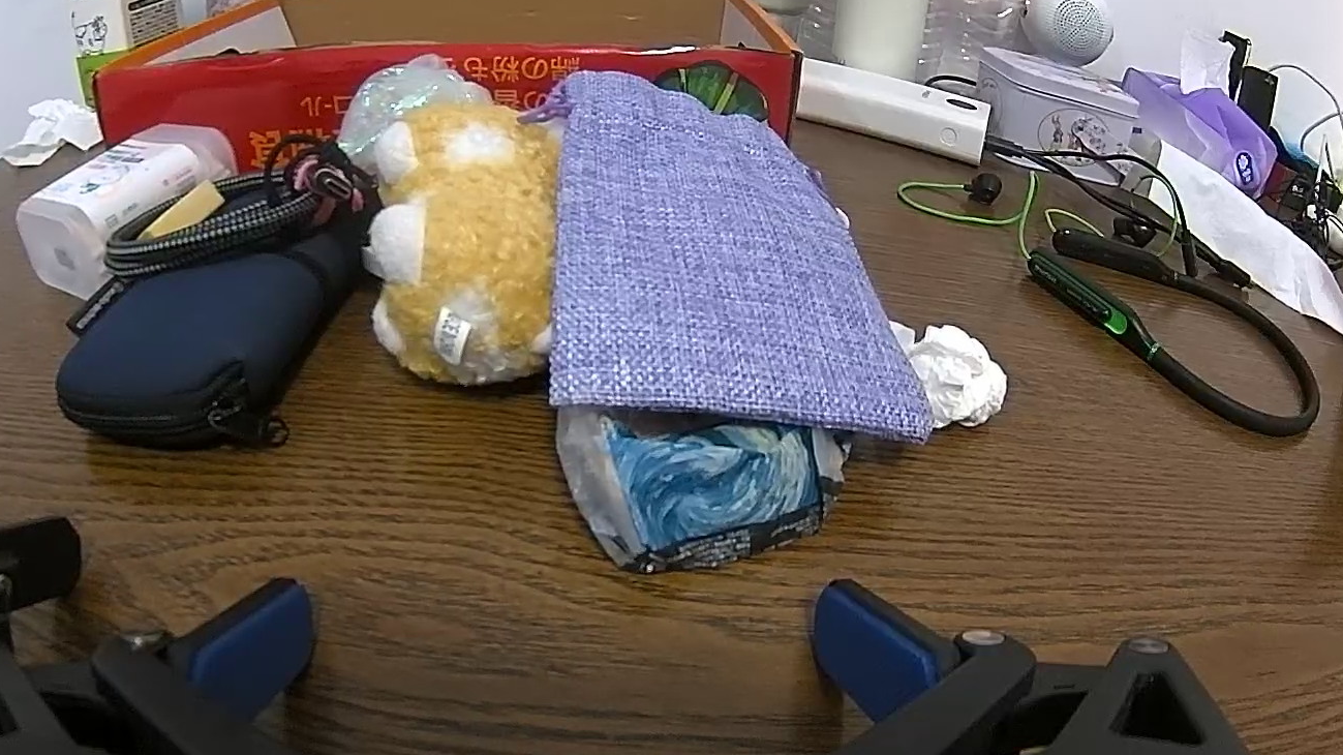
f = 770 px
Question: If you measured straight from the plush toy @ (460,253) to the red cardboard box @ (270,66) with a ruler, what would you get?
A: 37 cm
B: 18 cm
Answer: B

Question: 2 cm of clearance, enough for the plush toy?
A: Yes
B: No
Answer: B

